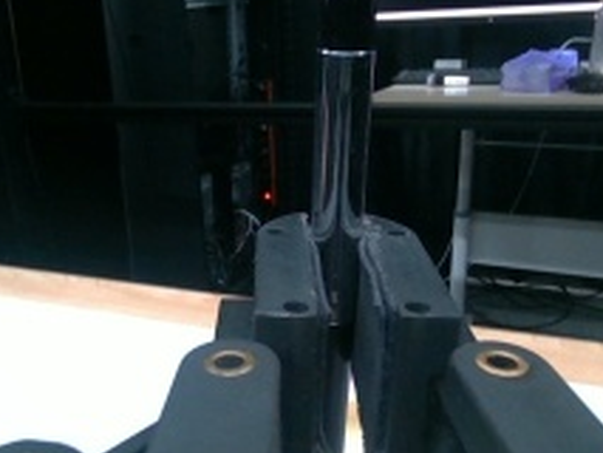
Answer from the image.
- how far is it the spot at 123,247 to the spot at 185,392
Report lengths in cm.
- 155.2 centimeters.
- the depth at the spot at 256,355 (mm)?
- 74 millimeters.
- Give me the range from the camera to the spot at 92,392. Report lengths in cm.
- 39.0 centimeters.
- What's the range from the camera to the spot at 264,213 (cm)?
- 220.0 centimeters.
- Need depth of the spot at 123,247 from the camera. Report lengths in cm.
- 155.3 centimeters.
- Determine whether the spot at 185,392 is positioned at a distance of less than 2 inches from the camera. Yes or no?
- No.
